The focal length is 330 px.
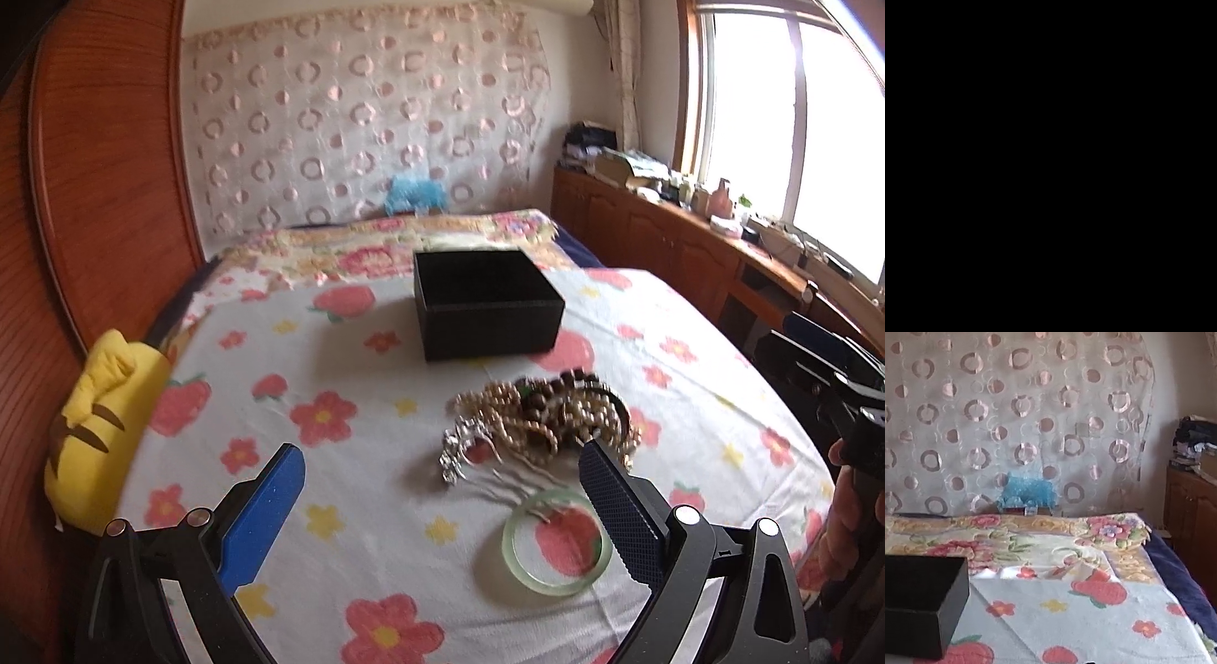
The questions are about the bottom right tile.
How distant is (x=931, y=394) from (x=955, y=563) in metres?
1.94

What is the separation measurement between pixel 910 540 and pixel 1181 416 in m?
1.95

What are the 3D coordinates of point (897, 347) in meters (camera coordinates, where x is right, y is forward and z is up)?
(-0.919, 1.941, 1.074)

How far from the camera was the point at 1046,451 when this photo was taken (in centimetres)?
222.9

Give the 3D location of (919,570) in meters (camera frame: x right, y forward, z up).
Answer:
(-0.162, 0.382, -0.088)

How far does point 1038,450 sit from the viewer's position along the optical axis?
7.298 ft

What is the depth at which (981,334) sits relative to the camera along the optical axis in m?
2.00

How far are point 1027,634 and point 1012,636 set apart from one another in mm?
16

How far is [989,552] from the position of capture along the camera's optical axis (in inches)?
48.90

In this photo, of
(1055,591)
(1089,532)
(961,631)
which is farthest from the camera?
(1089,532)

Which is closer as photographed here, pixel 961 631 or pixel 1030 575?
pixel 961 631

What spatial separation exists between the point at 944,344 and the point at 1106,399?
1.08 m

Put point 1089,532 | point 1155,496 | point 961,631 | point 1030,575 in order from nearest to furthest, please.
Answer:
point 961,631 → point 1030,575 → point 1089,532 → point 1155,496

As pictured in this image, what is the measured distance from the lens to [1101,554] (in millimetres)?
1270

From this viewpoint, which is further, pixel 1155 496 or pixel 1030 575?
pixel 1155 496

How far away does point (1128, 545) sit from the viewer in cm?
133.7

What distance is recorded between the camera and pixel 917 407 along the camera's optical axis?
80.53 inches

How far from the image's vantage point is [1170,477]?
2.24m

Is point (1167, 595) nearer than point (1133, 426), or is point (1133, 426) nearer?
point (1167, 595)

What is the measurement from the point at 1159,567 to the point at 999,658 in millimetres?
985

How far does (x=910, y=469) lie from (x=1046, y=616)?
201.9cm

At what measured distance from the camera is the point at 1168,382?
2.17 m

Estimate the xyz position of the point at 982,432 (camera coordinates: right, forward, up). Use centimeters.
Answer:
(-42.6, 214.4, 43.0)
